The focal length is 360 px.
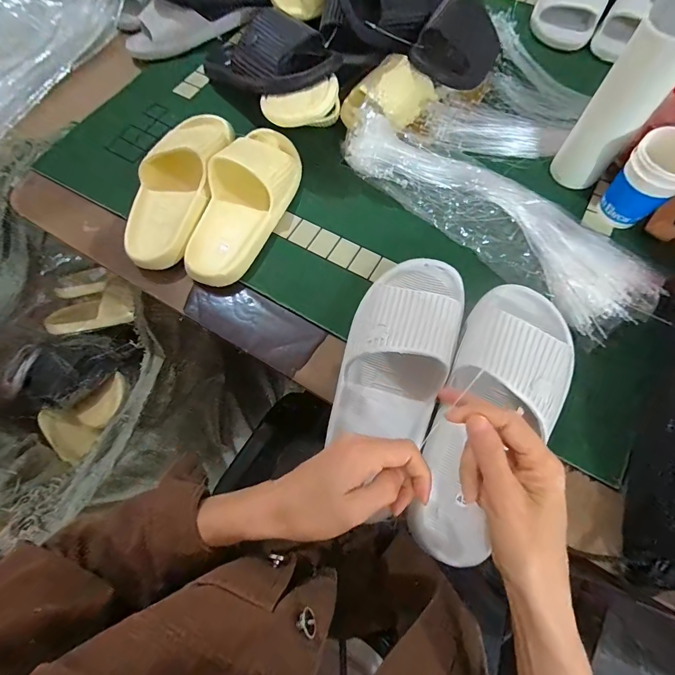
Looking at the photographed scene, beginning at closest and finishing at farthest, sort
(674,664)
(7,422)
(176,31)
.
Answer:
(176,31), (7,422), (674,664)

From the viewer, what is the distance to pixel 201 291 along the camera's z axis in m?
0.450

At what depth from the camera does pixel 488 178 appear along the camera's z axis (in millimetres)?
466

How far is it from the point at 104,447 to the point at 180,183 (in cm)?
39.9

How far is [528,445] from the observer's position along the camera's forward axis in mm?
243

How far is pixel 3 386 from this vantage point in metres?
0.718

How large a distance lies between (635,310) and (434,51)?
1.467ft

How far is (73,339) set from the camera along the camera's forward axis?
0.729 meters

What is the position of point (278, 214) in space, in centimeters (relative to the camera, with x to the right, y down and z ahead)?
(-7.9, -16.6, 47.1)

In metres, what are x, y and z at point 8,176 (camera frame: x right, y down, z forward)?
(-0.527, -0.258, 0.563)

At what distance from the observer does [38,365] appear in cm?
72.7

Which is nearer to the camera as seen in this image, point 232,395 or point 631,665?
point 232,395

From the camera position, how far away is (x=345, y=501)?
251 millimetres

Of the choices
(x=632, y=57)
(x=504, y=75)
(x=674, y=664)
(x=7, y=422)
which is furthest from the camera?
(x=674, y=664)

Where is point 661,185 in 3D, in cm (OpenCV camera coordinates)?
(36.5, -17.1, 39.5)

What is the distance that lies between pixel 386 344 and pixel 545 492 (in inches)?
6.63

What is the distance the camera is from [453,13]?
19.35 inches

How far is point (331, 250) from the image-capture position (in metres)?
0.466

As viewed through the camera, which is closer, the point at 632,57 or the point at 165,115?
the point at 632,57

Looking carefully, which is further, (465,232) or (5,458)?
(5,458)

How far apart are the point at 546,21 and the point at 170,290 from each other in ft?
2.570

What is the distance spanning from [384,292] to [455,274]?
0.095 m

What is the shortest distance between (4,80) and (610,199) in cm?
95.7
